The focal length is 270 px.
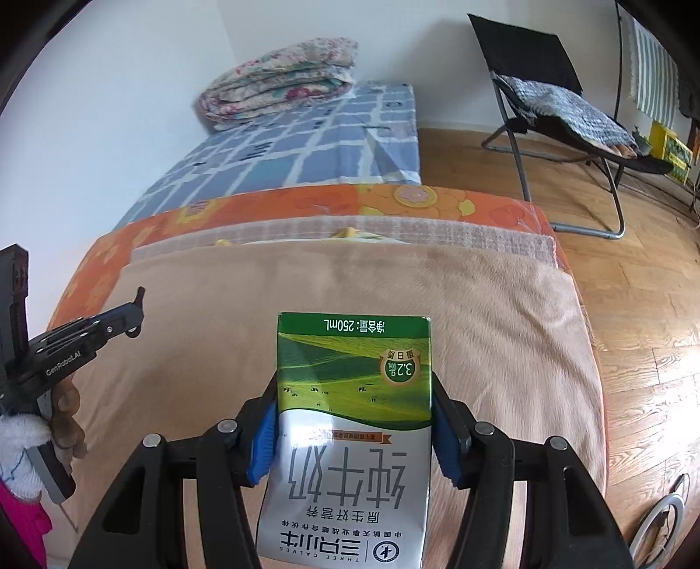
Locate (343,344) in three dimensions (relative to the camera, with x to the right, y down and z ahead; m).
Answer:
(-0.003, 0.014, 0.098)

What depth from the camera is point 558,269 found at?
23.4 centimetres

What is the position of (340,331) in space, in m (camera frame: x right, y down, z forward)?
(-0.005, 0.010, 0.100)

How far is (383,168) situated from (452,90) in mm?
1241

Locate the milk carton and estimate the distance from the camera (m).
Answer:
[350, 437], 0.085 m

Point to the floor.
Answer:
[634, 263]

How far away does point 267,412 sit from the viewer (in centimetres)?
8.4

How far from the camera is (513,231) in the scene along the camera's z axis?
27.3 cm

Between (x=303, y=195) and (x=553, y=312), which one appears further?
(x=303, y=195)

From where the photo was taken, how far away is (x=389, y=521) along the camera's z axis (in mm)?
66

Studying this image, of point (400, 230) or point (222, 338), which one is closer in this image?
point (222, 338)

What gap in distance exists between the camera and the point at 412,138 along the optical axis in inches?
20.62

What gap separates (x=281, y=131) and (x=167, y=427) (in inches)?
34.25

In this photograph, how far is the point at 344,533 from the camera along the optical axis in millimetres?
63

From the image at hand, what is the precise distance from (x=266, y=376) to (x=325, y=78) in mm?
1172

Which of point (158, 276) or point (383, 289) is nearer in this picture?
point (383, 289)

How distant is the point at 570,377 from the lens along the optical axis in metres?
0.171

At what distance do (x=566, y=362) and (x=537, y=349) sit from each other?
0.109 feet

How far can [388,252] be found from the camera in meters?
0.269
